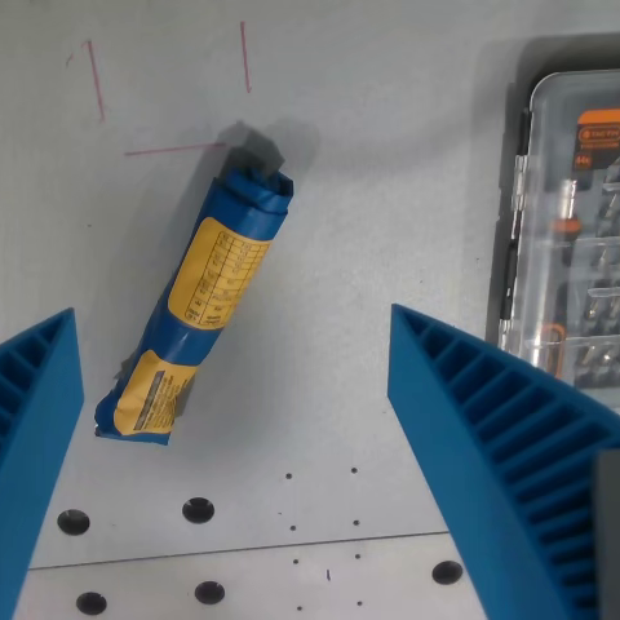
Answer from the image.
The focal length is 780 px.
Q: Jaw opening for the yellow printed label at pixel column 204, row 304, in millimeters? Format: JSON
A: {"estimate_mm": 29}
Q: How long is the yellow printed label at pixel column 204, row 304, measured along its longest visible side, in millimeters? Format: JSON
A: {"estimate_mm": 47}
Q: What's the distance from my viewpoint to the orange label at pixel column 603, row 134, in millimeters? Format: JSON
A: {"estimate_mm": 343}
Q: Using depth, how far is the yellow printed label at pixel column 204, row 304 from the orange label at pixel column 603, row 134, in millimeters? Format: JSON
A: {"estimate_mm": 189}
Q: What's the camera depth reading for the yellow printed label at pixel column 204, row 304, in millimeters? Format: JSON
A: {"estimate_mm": 347}
